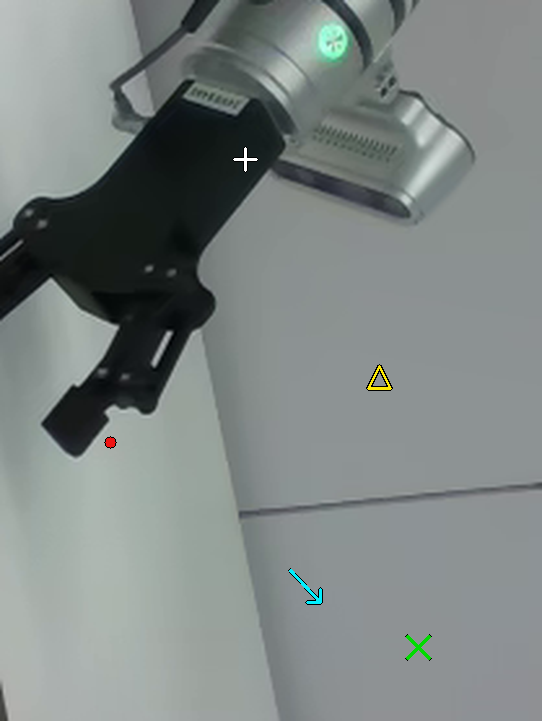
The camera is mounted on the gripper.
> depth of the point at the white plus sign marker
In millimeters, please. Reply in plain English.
Roughly 614 mm.
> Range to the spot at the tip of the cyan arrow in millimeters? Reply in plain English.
Close to 1032 mm.
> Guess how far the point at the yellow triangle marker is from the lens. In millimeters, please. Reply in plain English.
I'd say 978 mm.
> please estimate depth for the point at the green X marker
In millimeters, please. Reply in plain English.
1023 mm.
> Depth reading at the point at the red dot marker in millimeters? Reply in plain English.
Somewhere near 808 mm.
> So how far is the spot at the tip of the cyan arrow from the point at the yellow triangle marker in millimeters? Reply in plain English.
It comes to 160 mm.
